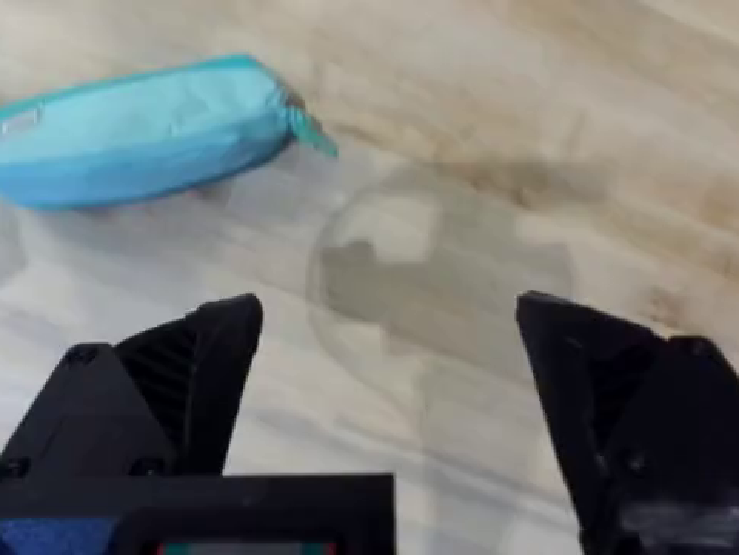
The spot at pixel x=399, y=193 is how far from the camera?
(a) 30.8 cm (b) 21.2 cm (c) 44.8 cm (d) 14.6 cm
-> c
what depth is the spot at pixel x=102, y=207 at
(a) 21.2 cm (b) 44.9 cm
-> b
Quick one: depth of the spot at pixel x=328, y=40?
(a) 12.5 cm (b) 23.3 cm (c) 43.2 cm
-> c
